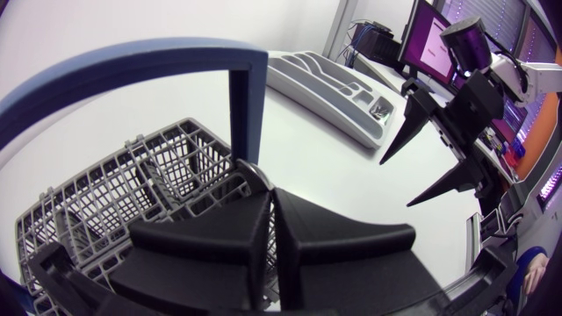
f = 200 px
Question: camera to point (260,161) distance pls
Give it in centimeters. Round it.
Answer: The camera is 31 cm from point (260,161).

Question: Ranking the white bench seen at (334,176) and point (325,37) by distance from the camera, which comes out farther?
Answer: Point (325,37).

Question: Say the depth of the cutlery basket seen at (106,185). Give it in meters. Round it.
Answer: About 0.10 m.

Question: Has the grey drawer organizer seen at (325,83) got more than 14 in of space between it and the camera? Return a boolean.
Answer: true

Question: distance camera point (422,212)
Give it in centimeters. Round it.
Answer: Its depth is about 29 cm.

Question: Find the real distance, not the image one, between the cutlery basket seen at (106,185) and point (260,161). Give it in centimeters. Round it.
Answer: Around 23 cm, point to point.

